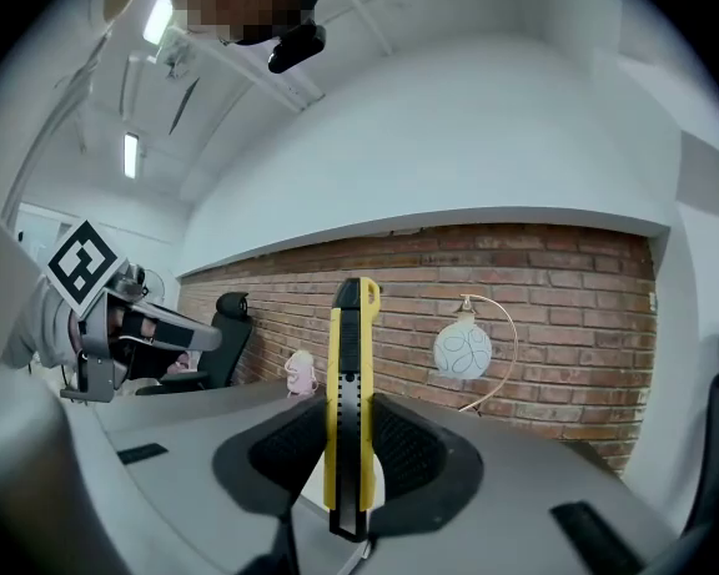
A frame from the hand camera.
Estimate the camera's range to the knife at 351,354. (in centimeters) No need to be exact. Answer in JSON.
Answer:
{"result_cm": 11}
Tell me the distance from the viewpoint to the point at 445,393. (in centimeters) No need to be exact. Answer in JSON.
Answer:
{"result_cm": 53}
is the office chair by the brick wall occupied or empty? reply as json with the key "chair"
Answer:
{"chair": "empty"}
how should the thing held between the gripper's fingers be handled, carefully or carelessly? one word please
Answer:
carefully
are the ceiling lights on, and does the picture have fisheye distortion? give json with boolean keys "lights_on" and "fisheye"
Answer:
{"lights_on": true, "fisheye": true}
